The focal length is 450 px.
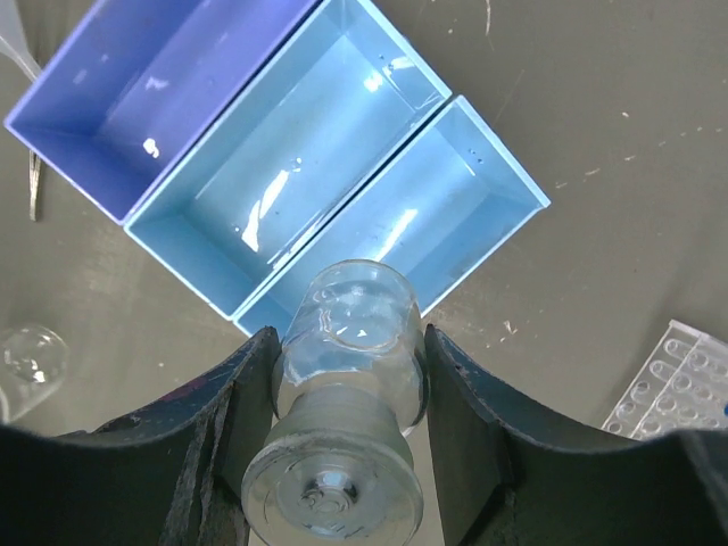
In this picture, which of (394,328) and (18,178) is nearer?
(394,328)

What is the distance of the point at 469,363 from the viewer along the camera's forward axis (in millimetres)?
111

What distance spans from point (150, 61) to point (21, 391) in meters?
0.256

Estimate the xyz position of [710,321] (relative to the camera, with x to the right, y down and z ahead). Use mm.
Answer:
(263, 34, 334)

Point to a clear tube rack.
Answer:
(677,381)

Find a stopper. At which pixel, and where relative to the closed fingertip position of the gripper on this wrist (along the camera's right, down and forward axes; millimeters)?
(347, 393), offset (0, 7, -46)

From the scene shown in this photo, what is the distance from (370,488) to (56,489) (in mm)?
62

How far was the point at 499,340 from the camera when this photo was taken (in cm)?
33.1

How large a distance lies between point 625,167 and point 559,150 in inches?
1.94

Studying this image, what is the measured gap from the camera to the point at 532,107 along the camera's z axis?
0.293 meters

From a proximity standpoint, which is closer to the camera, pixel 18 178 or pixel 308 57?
pixel 308 57

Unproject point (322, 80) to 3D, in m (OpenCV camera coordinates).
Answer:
(-0.026, -0.125, 0.283)

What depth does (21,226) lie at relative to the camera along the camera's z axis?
11.75 inches

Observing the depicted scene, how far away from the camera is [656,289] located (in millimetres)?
327

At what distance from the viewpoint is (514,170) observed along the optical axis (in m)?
0.226

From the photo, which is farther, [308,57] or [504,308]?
[504,308]

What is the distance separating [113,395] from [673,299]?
0.425m

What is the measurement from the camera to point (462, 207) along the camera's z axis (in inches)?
11.98

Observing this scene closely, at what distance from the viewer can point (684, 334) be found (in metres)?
0.334
